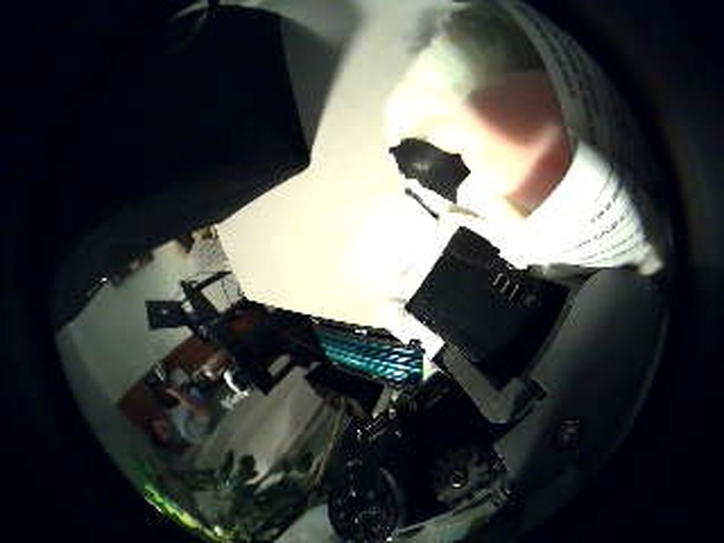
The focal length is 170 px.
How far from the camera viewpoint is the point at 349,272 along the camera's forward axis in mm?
171

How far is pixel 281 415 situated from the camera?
1550mm

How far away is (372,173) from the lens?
4.63 inches

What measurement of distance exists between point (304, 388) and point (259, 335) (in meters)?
1.830

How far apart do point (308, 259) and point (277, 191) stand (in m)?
0.085

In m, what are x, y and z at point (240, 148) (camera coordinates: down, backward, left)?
(-0.077, -0.081, 0.076)

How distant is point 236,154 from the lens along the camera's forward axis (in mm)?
79

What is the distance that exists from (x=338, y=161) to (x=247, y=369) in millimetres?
873

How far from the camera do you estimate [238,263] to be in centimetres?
29.7

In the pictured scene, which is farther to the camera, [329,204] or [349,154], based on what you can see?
[329,204]

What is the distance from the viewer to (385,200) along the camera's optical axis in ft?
0.402

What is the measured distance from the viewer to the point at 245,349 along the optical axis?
59.9cm

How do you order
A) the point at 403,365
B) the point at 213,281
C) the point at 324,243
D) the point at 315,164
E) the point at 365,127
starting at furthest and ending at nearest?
the point at 213,281 > the point at 403,365 > the point at 324,243 > the point at 315,164 > the point at 365,127

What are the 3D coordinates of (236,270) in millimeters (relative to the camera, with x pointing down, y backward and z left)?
(6, -320, 264)

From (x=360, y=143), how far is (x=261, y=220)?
0.164 m

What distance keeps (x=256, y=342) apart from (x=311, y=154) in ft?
2.600

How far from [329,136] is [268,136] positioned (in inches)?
1.92

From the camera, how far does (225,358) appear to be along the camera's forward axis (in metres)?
0.555

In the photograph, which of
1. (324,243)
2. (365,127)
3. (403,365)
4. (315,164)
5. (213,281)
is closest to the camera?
(365,127)

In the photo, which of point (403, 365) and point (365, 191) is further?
point (403, 365)

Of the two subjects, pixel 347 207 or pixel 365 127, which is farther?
pixel 347 207

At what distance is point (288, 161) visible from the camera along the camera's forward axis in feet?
0.375

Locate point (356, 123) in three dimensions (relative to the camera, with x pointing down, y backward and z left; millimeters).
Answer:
(-108, -104, 2)
